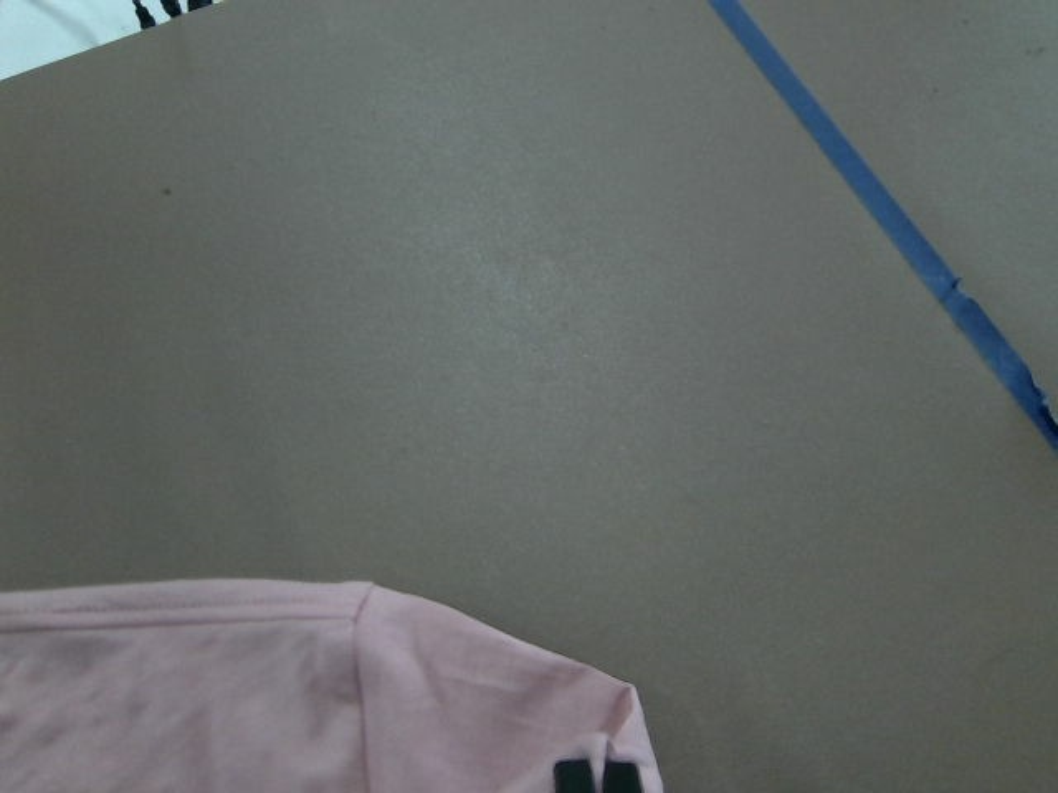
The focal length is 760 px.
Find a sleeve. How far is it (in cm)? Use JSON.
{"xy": [471, 709], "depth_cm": 19.7}
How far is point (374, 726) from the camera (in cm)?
19.6
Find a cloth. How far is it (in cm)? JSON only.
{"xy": [174, 686], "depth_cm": 20.1}
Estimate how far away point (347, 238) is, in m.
0.256
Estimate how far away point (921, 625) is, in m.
0.204
